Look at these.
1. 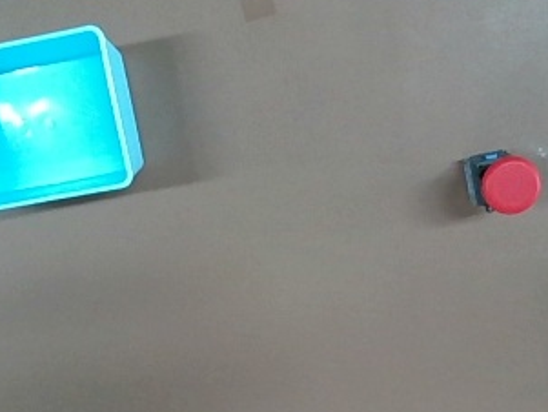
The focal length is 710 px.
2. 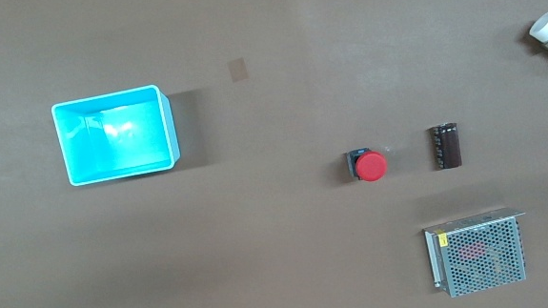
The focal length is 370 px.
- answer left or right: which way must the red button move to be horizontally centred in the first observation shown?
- left
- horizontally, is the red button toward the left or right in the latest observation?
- right
